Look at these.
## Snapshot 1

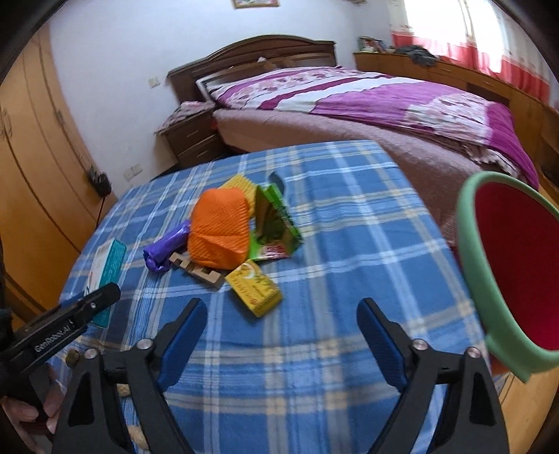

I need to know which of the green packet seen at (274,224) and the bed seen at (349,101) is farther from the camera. The bed.
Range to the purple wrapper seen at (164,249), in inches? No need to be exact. Approx. 8 inches.
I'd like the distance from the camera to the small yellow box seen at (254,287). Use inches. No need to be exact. Approx. 6 inches.
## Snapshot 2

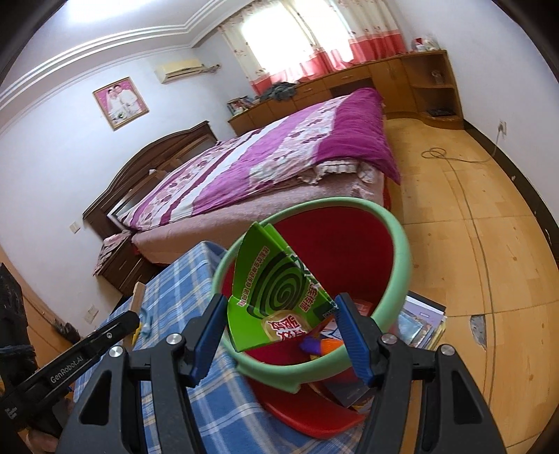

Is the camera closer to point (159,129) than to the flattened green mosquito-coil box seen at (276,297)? No.
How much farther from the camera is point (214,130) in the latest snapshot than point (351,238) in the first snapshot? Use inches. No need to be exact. 105 inches.
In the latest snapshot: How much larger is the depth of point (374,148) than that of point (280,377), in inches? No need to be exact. Approx. 14 inches.
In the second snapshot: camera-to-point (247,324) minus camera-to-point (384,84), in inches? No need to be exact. Approx. -66 inches.
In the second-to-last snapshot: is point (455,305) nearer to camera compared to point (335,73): Yes.
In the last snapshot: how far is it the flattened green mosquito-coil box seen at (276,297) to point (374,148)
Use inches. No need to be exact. Approx. 22 inches.
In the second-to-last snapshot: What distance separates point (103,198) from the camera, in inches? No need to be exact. Approx. 45 inches.
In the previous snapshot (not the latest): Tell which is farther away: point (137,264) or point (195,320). Point (137,264).
